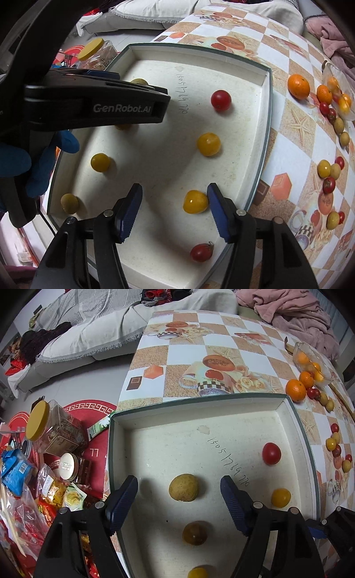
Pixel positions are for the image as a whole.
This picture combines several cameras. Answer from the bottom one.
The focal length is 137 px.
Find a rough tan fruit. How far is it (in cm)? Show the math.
Location: (183, 487)
Edges: (168, 487), (199, 487)
Size in the image = 199 - 168 = 31 px
True size: about 2.5 cm
Distance from the camera = focal length * true size / size in the image = 137 * 2.5 / 31 = 11.0 cm
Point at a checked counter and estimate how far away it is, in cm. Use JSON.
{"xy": [224, 342], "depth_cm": 21.0}
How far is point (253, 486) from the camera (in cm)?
12.3
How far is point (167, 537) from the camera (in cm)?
11.0
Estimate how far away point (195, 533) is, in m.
0.094
